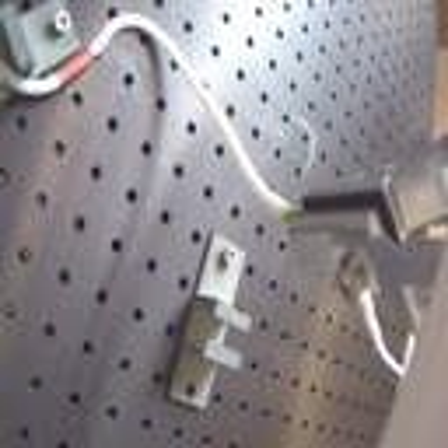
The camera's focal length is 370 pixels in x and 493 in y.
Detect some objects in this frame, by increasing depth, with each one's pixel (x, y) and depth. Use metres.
metal bracket: [40, 40]; 0.180 m
grey metal block: [47, 47]; 0.183 m
metal bracket: [201, 351]; 0.219 m

